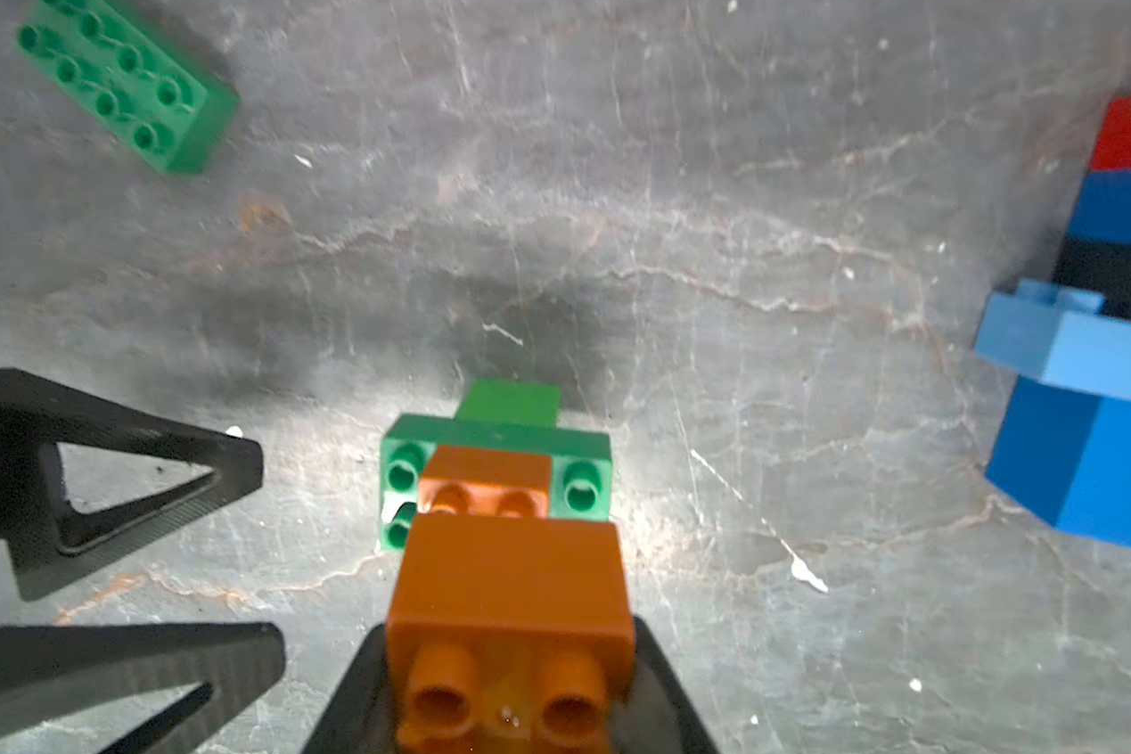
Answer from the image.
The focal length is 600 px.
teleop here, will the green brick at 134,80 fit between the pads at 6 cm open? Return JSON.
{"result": true}

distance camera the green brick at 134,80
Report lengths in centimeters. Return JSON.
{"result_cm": 19.7}

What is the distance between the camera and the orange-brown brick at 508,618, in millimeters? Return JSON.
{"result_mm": 76}

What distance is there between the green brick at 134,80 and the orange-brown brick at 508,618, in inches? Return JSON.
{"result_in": 8.0}

